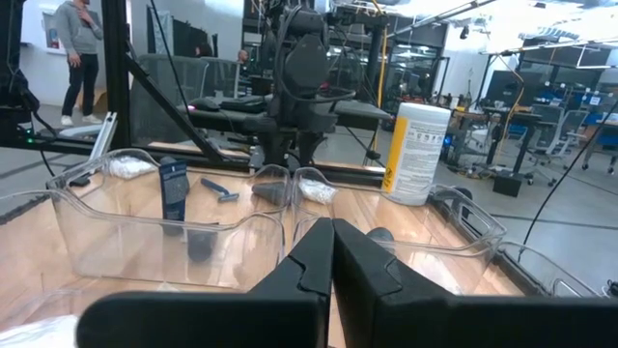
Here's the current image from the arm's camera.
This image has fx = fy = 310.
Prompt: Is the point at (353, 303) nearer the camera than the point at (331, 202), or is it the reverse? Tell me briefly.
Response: That would be the point at (353, 303).

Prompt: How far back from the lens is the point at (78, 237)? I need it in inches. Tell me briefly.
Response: 13.0 inches.

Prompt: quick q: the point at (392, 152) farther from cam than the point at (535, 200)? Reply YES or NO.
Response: NO

